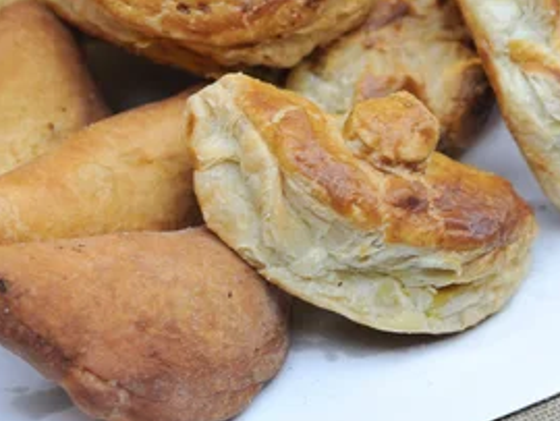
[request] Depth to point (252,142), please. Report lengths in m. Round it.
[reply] 0.64
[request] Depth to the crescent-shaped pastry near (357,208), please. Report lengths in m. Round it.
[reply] 0.63
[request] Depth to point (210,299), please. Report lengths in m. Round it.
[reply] 0.64
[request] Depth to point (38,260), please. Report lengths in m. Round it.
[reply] 0.62
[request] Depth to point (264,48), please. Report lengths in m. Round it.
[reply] 0.70
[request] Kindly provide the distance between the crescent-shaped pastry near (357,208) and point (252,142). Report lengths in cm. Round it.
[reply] 4
